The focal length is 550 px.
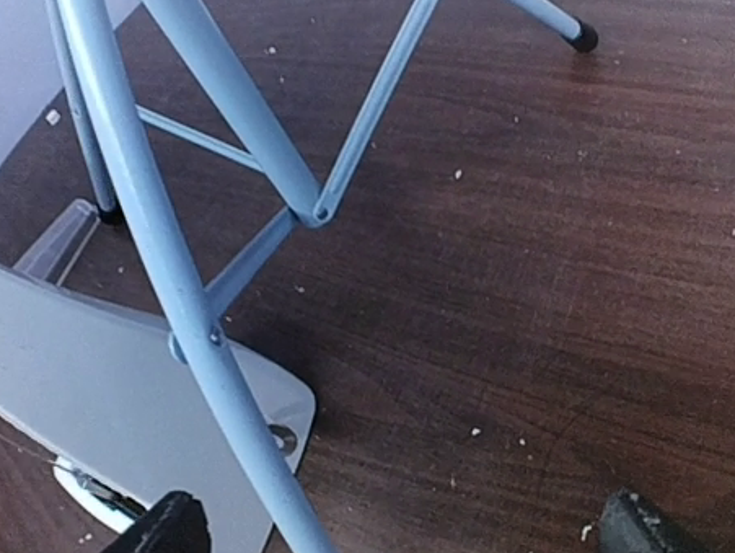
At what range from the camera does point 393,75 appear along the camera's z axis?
9.81 inches

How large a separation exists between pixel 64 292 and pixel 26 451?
0.813 ft

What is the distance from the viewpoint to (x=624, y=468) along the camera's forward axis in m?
0.206

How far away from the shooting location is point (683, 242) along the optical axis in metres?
0.245

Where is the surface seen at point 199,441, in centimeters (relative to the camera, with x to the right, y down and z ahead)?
(-6.7, 6.6, 20.8)

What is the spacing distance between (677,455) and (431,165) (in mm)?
214

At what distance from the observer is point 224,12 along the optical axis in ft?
1.830

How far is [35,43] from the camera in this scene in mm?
621

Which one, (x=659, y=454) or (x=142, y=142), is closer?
(x=142, y=142)

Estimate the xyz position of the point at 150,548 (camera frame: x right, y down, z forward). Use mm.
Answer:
(-35, 44, 78)

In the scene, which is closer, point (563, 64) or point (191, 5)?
point (191, 5)

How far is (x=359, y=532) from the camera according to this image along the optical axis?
233mm

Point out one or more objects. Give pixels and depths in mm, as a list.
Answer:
- metronome (41, 362): 154 mm
- tripod leg (139, 150): 136 mm

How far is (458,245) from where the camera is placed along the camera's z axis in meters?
0.293

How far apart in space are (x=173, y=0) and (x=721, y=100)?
0.304 metres

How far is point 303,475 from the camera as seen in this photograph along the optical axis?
0.257 m

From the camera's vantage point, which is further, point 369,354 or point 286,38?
point 286,38

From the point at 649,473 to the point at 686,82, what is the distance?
23.8 cm
